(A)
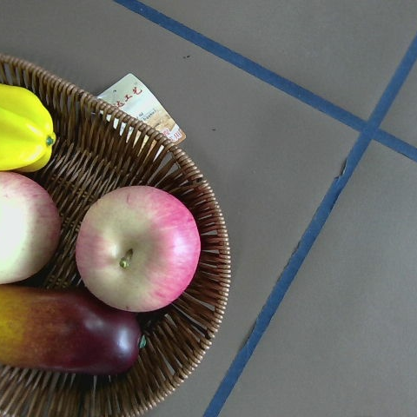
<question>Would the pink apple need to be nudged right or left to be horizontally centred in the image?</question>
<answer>Right.</answer>
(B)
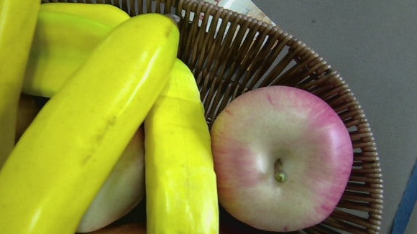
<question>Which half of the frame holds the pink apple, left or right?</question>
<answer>Right.</answer>
